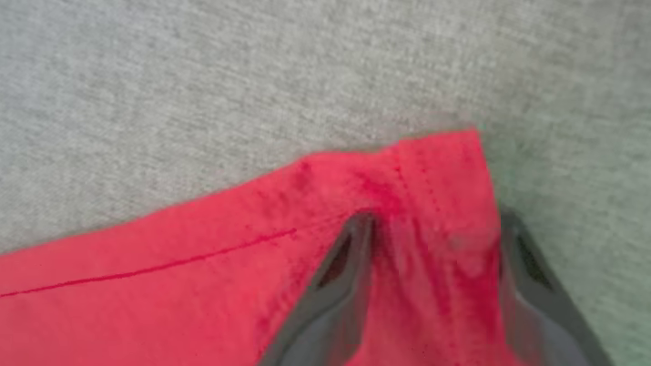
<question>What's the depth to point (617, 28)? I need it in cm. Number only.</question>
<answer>7.1</answer>
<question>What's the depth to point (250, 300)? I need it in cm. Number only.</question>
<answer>11.5</answer>
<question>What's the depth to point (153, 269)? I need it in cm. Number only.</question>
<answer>12.5</answer>
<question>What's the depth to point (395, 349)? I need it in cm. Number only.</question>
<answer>10.2</answer>
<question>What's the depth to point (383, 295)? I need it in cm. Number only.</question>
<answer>10.1</answer>
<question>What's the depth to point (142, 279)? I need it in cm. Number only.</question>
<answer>12.7</answer>
